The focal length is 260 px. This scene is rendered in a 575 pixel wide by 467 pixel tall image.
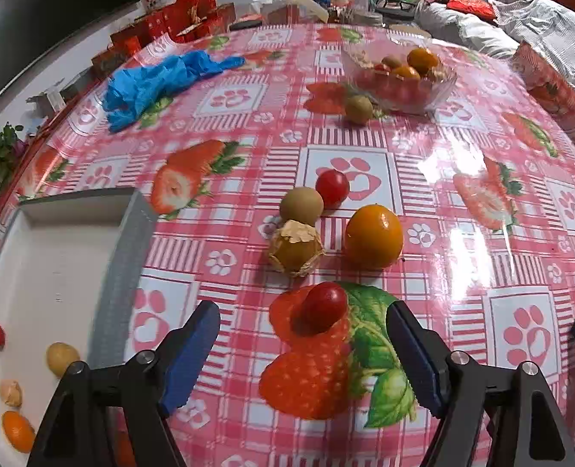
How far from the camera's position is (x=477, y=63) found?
0.320 meters

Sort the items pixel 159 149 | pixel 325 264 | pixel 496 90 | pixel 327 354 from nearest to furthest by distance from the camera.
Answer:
pixel 327 354 < pixel 325 264 < pixel 159 149 < pixel 496 90

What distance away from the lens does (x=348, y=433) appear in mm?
103

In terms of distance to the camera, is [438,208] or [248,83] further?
[248,83]

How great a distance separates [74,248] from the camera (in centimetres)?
17.7

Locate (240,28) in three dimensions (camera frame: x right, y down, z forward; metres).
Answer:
(-0.141, -0.571, 0.567)

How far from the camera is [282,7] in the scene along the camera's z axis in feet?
1.689

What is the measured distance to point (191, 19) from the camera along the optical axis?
5.579ft

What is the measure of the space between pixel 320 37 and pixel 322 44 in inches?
1.54

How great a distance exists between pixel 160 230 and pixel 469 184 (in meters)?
0.246

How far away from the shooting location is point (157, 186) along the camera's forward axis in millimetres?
207

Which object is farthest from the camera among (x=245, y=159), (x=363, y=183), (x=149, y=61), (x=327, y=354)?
(x=149, y=61)

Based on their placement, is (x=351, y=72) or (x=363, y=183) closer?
(x=363, y=183)

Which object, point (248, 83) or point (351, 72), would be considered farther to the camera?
point (248, 83)

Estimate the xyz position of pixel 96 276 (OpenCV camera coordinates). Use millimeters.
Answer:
(-146, 32, 161)

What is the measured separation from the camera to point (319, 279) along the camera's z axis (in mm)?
151

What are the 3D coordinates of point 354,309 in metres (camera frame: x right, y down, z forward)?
(0.037, 0.042, 0.139)

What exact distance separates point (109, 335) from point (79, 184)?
0.206 metres

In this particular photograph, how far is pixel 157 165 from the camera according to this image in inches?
8.74

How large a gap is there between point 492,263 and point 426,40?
0.484 meters

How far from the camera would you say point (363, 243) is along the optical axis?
0.435 ft

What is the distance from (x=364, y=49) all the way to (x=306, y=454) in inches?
14.09

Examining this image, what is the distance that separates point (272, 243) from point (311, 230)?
0.022 m
